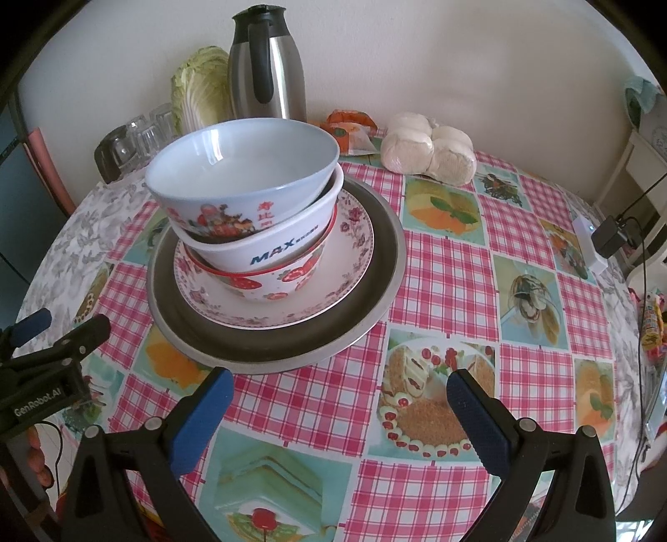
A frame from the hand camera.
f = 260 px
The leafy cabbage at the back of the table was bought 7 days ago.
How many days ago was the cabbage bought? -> 7 days ago
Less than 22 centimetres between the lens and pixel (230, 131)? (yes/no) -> yes
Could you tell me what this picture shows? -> A stack of bowls and a patterned plate sits on a round metal tray on a table with a pink checked, food-printed cover, with a steel jug, a cabbage and other items behind it and dark gripper jaws in the foreground.
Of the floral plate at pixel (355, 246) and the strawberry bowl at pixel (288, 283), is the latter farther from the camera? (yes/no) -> no
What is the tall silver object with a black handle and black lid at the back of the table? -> It is a stainless steel jug, like a thermal flask or coffee pot.
